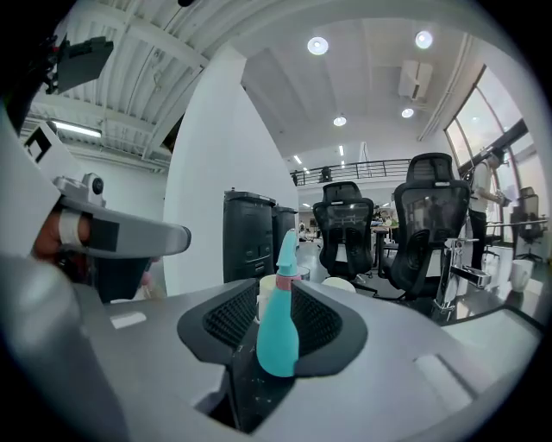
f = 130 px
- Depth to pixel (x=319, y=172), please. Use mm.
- 5809 millimetres.
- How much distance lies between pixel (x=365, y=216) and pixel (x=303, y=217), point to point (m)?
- 5.871 metres.
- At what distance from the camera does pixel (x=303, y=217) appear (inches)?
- 263.4 inches.
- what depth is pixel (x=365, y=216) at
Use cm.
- 86.9 centimetres.
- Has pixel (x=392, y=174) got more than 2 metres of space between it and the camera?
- Yep.
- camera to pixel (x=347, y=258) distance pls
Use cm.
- 97.4 centimetres.
